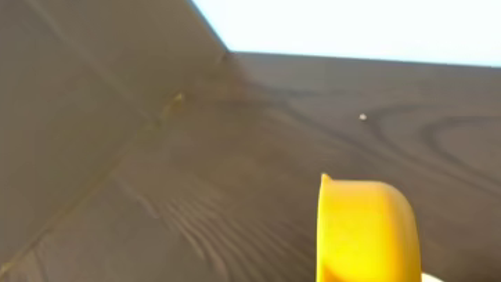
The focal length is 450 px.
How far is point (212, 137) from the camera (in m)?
0.719
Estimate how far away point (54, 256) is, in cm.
74.2
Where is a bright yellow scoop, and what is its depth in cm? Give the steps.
Pixel: (367, 237)
Edge pixels: (318, 269), (420, 273)
Size in the image = sqrt((420 - 318)^2 + (273 - 269)^2) = 102 px
Actual size: about 2.9 cm
Distance from the camera = focal length * actual size / size in the image = 450 * 2.9 / 102 = 12.8 cm
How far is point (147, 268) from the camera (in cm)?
57.6
